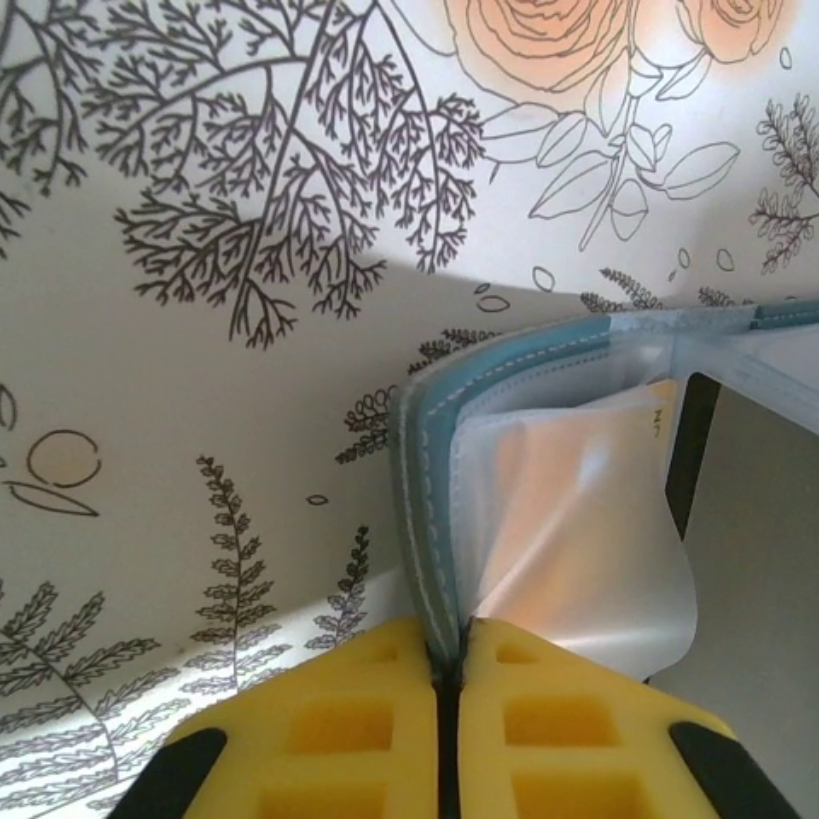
The fingertips would draw even with the slightly gaping card holder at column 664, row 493 after a forward move of 31 mm.
Horizontally, the slightly gaping card holder is offset from the gripper to the right.
In the gripper's frame, the slightly gaping card holder sits relative to its pointing line, up or down, at 7 mm up.
